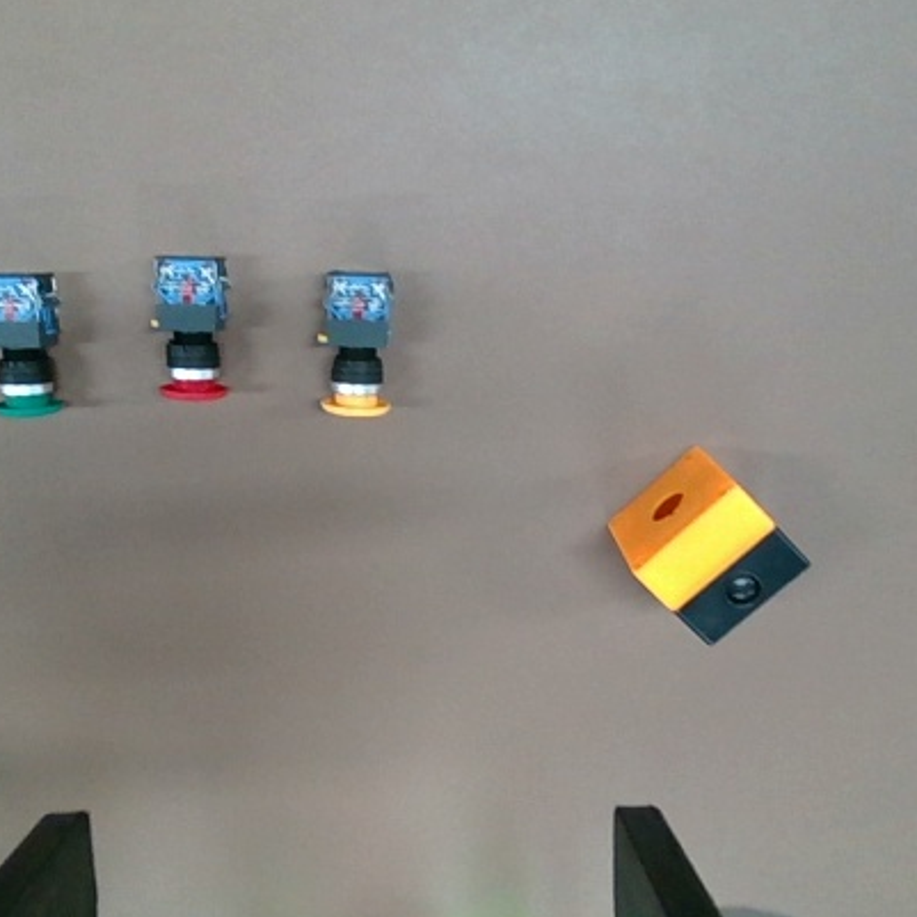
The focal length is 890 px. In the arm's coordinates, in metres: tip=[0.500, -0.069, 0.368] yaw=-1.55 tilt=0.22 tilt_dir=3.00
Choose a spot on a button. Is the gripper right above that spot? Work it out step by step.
Button: pixel (24, 339)
Going straight down, the gripper lands at: (410, 393)
Offset right in the picture ≈ -0.207 m
Offset up in the picture ≈ 0.038 m
Picture right, in the arm's axes = (cos(yaw), sin(yaw)) = (cos(-1.55), sin(-1.55)) = (0.021, -1.000)
Picture up, in the arm's axes = (-sin(yaw), cos(yaw)) = (1.000, 0.021)
Move = offset right * picture right + offset up * picture up = -0.207 * (0.021, -1.000) + 0.038 * (1.000, 0.021) = (0.034, 0.208) m
Target = tip + move = (0.500, -0.069) + (0.034, 0.208) = (0.534, 0.139) m
Length of the move = sqrt(0.034^2 + 0.208^2) = 0.211 m
Lined up (within 0.02 m)? 0.211 >= 0.02, so no
